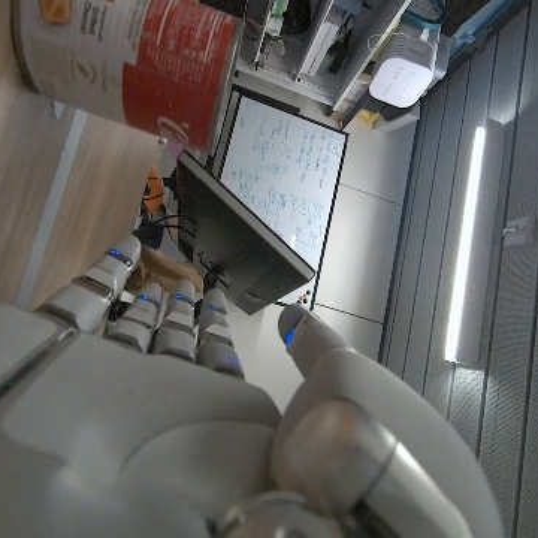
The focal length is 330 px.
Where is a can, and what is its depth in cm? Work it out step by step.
Position in the image: (130, 59)
Opposite edges: (12, 23), (229, 84)
Span in the image = √((229 - 12)² + (84 - 23)²) = 225 px
Physical span ≈ 10.4 cm
Depth = focal length · physical span / span in the image = 330 · 10.4 / 225 = 15.3 cm
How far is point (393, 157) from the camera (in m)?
2.697
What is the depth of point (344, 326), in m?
2.462
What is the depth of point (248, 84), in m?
2.461
